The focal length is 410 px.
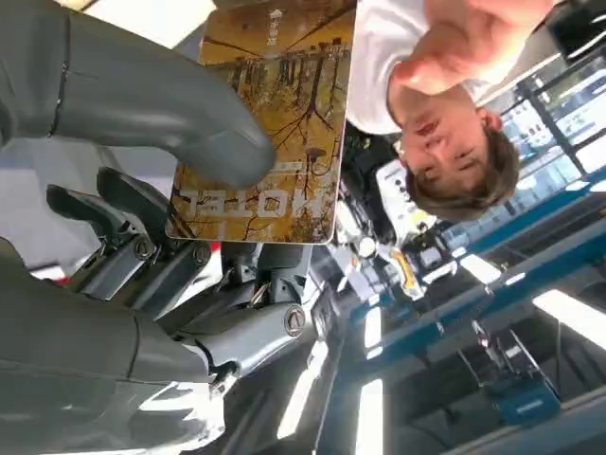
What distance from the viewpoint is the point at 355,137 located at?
2.11m

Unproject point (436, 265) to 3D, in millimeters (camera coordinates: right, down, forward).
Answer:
(658, 191, 2098)

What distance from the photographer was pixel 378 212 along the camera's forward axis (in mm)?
2066

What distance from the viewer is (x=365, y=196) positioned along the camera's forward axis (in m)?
2.10

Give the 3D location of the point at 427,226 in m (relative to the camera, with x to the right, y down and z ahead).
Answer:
(0.592, -0.006, 2.032)

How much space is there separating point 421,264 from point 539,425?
920 millimetres

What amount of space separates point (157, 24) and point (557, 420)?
7.675 ft

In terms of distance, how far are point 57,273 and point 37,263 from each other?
0.45 meters

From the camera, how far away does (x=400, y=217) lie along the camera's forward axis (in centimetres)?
200.5

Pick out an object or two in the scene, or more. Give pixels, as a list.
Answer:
- card (269, 124)

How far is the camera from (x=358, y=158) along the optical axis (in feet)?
6.84

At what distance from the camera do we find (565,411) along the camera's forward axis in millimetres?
2015

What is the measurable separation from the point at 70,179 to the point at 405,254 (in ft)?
5.20

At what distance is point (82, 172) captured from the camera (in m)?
1.42

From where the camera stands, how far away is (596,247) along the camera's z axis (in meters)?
3.71
